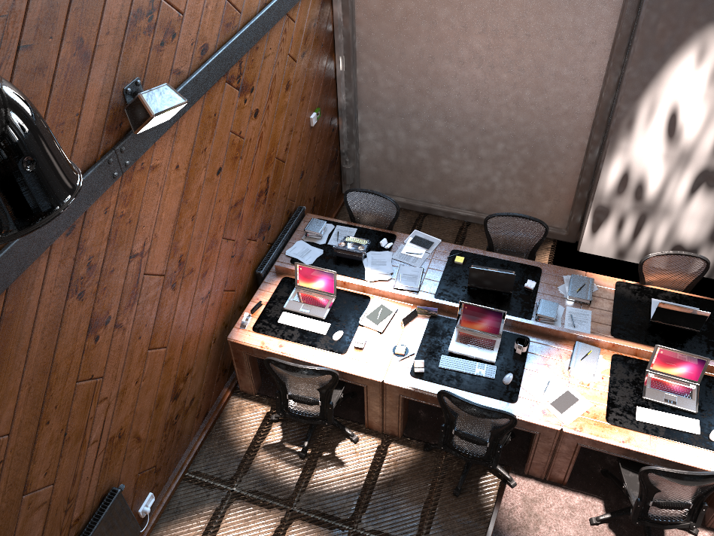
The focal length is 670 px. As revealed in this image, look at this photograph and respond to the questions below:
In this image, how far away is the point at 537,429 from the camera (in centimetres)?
496

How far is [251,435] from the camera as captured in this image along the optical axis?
574 centimetres

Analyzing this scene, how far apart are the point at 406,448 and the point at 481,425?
1.00 m

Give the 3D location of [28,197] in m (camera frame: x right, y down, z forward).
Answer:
(-0.86, -0.18, 1.75)

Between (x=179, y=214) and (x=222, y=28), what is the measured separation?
1.32 m

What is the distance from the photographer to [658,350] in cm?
505

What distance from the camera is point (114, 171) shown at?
3.80 m

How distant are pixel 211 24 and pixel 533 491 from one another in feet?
13.9

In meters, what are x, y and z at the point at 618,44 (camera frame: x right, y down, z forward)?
(2.29, -1.95, 5.80)

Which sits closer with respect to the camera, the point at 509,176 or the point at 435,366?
the point at 435,366

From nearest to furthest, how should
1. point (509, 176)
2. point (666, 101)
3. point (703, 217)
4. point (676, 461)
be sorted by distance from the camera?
point (676, 461)
point (666, 101)
point (703, 217)
point (509, 176)

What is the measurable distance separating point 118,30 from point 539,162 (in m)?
4.60

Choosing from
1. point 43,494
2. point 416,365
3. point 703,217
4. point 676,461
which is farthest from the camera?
point 703,217

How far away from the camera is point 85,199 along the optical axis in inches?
143

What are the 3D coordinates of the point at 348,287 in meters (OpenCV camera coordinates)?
(-0.07, 0.18, 5.93)

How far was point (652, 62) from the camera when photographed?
5.55 metres

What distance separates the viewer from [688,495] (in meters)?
4.49

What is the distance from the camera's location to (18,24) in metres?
3.01

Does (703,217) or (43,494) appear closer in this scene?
(43,494)

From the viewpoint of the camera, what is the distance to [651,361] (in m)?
5.12

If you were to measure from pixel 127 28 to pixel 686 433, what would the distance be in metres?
4.57

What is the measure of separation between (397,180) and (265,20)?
117 inches
